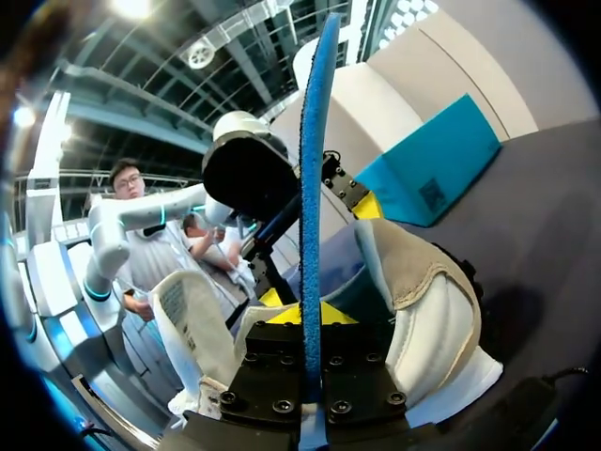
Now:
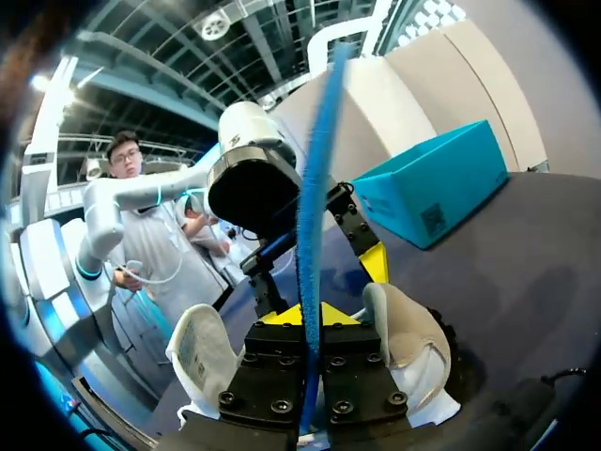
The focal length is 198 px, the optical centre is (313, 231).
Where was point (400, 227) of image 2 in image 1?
[401, 212]
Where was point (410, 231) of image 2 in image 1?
[412, 212]
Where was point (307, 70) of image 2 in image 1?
[296, 88]
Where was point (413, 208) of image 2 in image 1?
[410, 185]
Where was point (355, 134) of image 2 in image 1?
[350, 142]
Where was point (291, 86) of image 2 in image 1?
[283, 106]
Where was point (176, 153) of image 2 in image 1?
[178, 184]
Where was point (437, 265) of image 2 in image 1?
[444, 236]
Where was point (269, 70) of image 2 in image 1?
[259, 93]
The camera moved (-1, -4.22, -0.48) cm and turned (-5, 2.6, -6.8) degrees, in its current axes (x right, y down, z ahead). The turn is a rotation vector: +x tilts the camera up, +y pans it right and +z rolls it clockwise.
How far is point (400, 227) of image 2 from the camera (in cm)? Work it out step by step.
Same point in image 1: (401, 212)
Lens distortion: too large to triangulate
Depth by eye ≈ 36.5 cm
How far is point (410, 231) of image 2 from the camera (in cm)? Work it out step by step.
Same point in image 1: (412, 212)
Lens distortion: too large to triangulate
Depth by eye ≈ 32.1 cm
